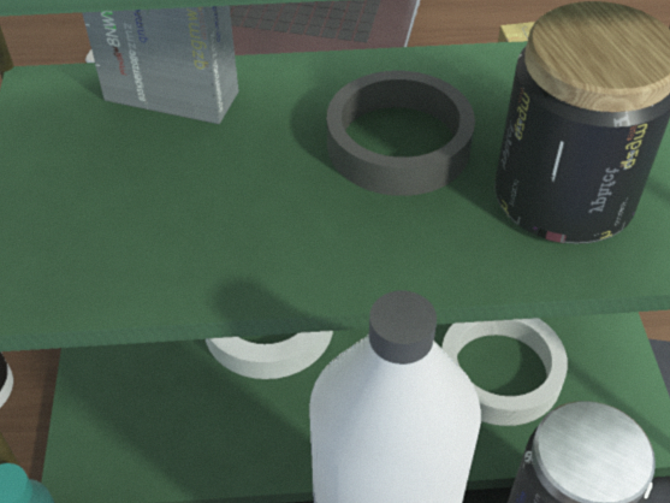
### Would you say the bottle at (390, 468) or the jar at (575, 497) is farther from the camera?
It would be the jar.

### Estimate how far from the lens the spot at (544, 43) is. In cm, please.
Estimated at 47.1 centimeters.

### What is the depth value of the spot at (353, 110)? In cm, please.
The camera is 60.0 centimeters from the spot at (353, 110).

### distance camera the spot at (118, 232)
In cm, please.
Close to 54.1 centimeters.

### Which is nearer to us in this shot, the spot at (131, 461) or the spot at (443, 238)?
The spot at (443, 238) sits closer.

